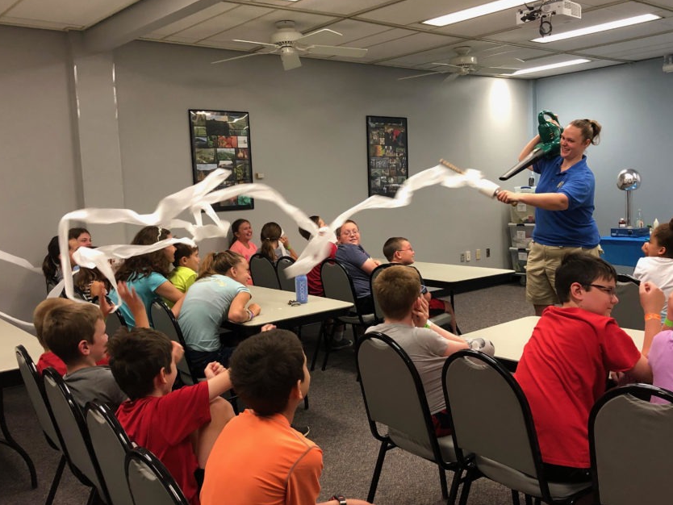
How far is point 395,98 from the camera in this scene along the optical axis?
770 cm

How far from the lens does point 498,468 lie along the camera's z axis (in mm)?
2083

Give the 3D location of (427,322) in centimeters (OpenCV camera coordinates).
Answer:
(39, 30, 267)

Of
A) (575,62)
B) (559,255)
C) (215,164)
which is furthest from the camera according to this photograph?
(575,62)

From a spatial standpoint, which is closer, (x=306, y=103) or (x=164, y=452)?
(x=164, y=452)

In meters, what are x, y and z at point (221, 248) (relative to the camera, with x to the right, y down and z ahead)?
(-1.16, -0.04, 6.30)

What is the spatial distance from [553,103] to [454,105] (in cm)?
172

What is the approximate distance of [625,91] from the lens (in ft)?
26.9

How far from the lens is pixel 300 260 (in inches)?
112

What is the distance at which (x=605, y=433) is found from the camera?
165 cm

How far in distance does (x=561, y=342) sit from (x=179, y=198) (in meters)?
1.84

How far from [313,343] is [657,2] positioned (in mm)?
4207

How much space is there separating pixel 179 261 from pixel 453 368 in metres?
2.49

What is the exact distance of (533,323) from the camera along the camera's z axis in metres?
3.06

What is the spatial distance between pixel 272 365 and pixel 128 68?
15.9 ft

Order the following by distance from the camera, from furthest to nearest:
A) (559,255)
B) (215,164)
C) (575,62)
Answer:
(575,62), (215,164), (559,255)

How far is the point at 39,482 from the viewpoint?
3212 mm

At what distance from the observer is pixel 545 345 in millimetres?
1984

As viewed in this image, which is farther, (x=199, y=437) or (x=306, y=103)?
(x=306, y=103)

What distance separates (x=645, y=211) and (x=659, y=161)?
0.66m

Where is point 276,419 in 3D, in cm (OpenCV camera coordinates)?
(-15, 42, 155)

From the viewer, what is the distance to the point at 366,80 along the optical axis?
740cm

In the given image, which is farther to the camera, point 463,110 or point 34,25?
point 463,110
